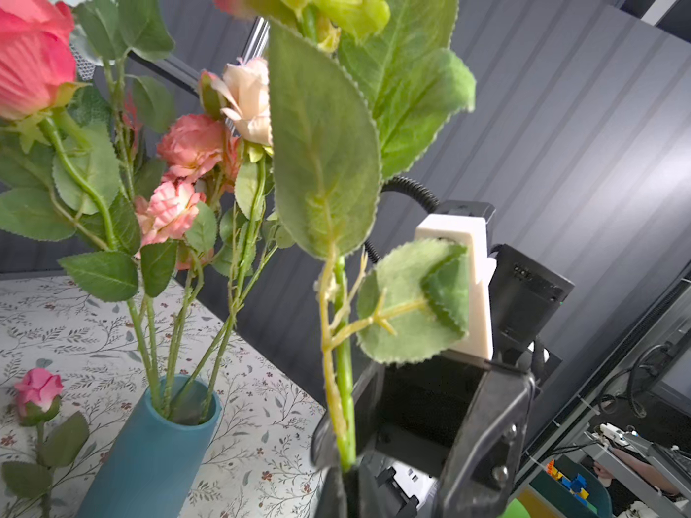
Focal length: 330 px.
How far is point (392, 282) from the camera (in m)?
0.092
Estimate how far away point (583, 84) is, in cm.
60.7
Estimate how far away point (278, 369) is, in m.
0.828
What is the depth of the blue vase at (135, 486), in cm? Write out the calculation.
Actual size ≈ 8.5 cm
Edges: (99, 470), (181, 508)
Size in the image = √((181 - 99)² + (508 - 470)²) = 90 px
Distance from the camera = focal length × actual size / size in the image = 330 × 8.5 / 90 = 31.2 cm
